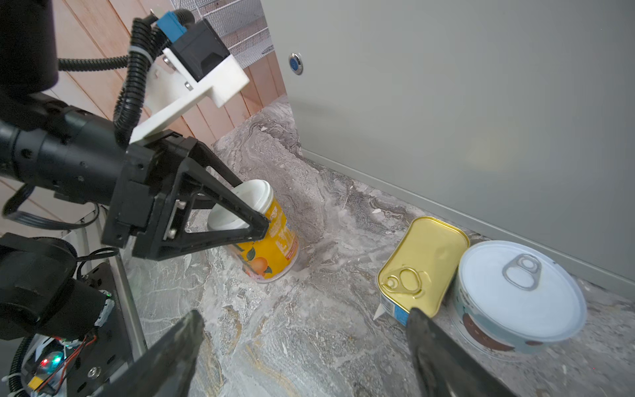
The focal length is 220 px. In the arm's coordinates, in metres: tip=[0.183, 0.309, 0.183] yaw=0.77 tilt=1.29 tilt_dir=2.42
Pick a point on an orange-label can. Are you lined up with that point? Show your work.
Orange-label can: pixel (271, 254)
Going straight down, the gripper lands at: (349, 387)
Error right in the picture ≈ -0.045 m
Error up in the picture ≈ 0.077 m
Picture right, in the arm's axes = (cos(yaw), sin(yaw)) = (cos(0.77), sin(0.77)) = (0.718, 0.696)
Picture up, in the arm's axes = (-sin(yaw), cos(yaw)) = (-0.696, 0.718)
Move = error right * picture right + error up * picture up = -0.045 * (0.718, 0.696) + 0.077 * (-0.696, 0.718) = (-0.086, 0.024) m
Target = tip + move = (0.183, 0.309) + (-0.086, 0.024) = (0.097, 0.333) m
Distance to move = sqrt((-0.086)^2 + 0.024^2) = 0.089 m
Lined up (within 0.02 m)? 0.089 >= 0.02, so no
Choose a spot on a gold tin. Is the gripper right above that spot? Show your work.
Gold tin: pixel (422, 261)
Going straight down, the gripper lands at: (349, 387)
Error right in the picture ≈ 0.091 m
Error up in the picture ≈ 0.081 m
Picture right, in the arm's axes = (cos(yaw), sin(yaw)) = (cos(0.77), sin(0.77)) = (0.718, 0.696)
Picture up, in the arm's axes = (-sin(yaw), cos(yaw)) = (-0.696, 0.718)
Move = error right * picture right + error up * picture up = 0.091 * (0.718, 0.696) + 0.081 * (-0.696, 0.718) = (0.009, 0.121) m
Target = tip + move = (0.183, 0.309) + (0.009, 0.121) = (0.192, 0.430) m
Distance to move = sqrt(0.009^2 + 0.121^2) = 0.121 m
Lined up (within 0.02 m)? 0.121 >= 0.02, so no
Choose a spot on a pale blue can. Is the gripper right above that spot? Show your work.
Pale blue can: pixel (515, 295)
Going straight down, the gripper lands at: (349, 387)
Error right in the picture ≈ 0.142 m
Error up in the picture ≈ 0.039 m
Picture right, in the arm's axes = (cos(yaw), sin(yaw)) = (cos(0.77), sin(0.77)) = (0.718, 0.696)
Picture up, in the arm's axes = (-sin(yaw), cos(yaw)) = (-0.696, 0.718)
Move = error right * picture right + error up * picture up = 0.142 * (0.718, 0.696) + 0.039 * (-0.696, 0.718) = (0.075, 0.127) m
Target = tip + move = (0.183, 0.309) + (0.075, 0.127) = (0.258, 0.436) m
Distance to move = sqrt(0.075^2 + 0.127^2) = 0.147 m
Lined up (within 0.02 m)? 0.147 >= 0.02, so no
